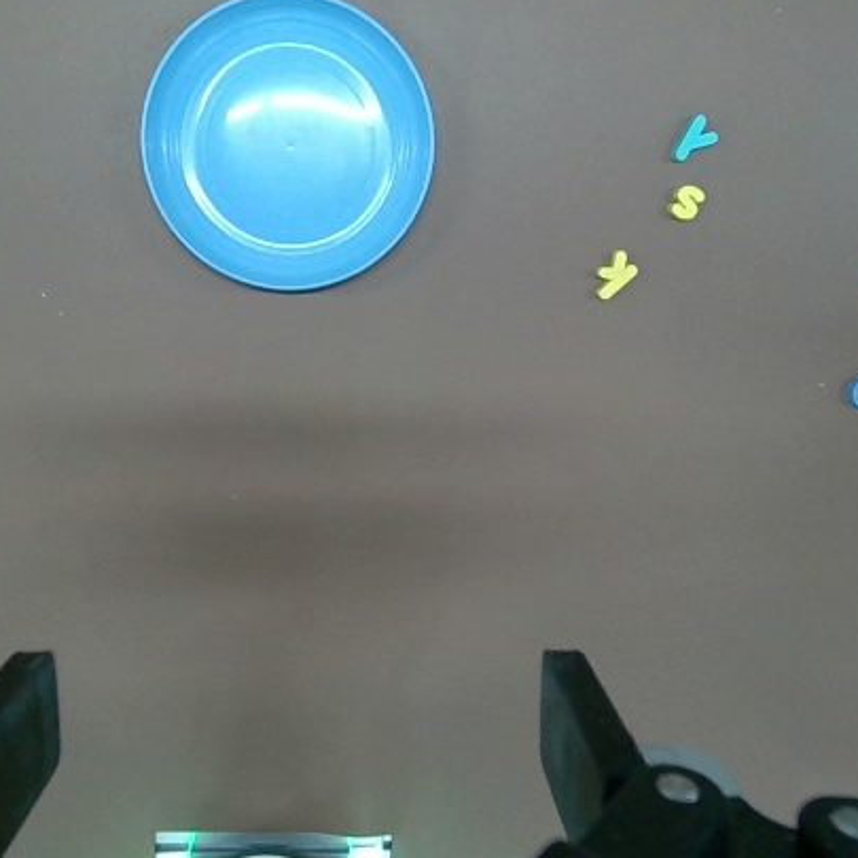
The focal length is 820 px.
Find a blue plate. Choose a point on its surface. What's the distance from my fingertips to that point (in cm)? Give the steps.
Where the fingertips would meet: pixel (302, 669), depth ≈ 16.4 cm
Blue plate: pixel (289, 147), depth ≈ 57.4 cm
Forward = object depth − fingertip depth = 57.4 − 16.4 = 41.0 cm
Right of the fingertips ≈ -3.5 cm
Down from the fingertips ≈ -21.0 cm
Total distance = √(forward² + right² + down²) = √(41.0² + (-3.5)² + (-21.0)²) = 46.2 cm
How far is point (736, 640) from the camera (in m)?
0.664
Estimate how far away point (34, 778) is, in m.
0.141
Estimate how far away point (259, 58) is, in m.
0.561
